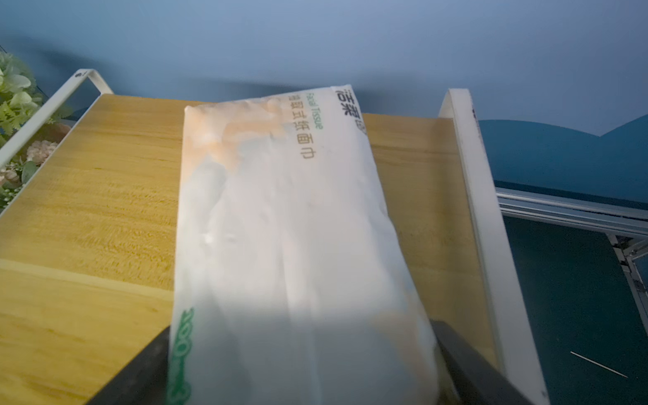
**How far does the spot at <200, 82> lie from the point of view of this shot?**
Close to 43.1 centimeters.

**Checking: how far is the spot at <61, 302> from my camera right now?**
13.7 centimeters from the camera.

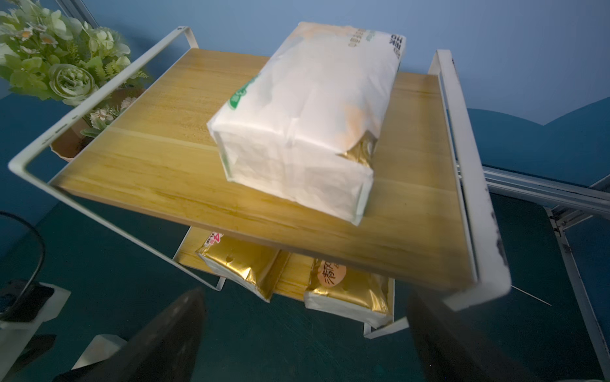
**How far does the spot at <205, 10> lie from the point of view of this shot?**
Close to 41.3 centimeters.

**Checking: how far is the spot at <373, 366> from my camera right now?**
37.1 centimeters from the camera.

